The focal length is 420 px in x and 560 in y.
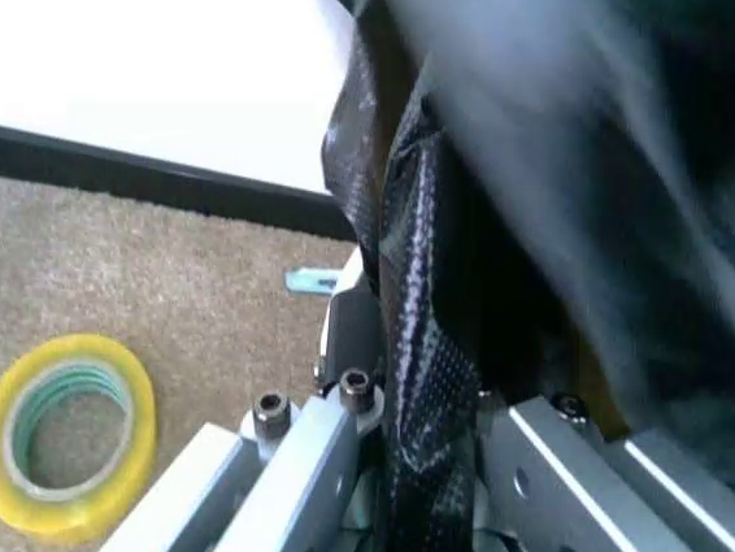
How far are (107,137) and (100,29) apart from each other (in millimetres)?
91

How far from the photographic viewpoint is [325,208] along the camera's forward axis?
0.502 metres

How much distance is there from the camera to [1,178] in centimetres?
41.1

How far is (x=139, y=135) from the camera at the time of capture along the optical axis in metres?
0.407

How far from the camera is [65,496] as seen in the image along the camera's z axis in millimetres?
294

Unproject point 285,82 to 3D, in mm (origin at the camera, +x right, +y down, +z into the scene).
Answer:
(-77, -136, 391)

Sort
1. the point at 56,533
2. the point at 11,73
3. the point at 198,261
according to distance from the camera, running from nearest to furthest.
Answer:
the point at 56,533 → the point at 11,73 → the point at 198,261

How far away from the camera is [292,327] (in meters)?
0.463

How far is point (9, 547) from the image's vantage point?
0.997ft

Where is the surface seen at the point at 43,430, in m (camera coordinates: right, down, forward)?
(-0.271, 0.097, 0.336)

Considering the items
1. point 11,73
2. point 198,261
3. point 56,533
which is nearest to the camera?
point 56,533

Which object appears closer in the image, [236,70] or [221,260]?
[236,70]

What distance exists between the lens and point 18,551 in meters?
0.305

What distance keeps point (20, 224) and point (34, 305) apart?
0.073 m

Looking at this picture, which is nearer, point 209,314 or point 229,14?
point 229,14

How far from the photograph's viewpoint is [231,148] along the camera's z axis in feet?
1.416

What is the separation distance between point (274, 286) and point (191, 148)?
0.462ft

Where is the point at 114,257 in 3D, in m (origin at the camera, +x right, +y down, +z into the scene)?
(-0.261, -0.014, 0.421)

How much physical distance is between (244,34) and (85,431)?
0.292m

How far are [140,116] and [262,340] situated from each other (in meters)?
0.205

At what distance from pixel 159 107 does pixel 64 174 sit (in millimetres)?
127

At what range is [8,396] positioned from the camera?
1.020 ft
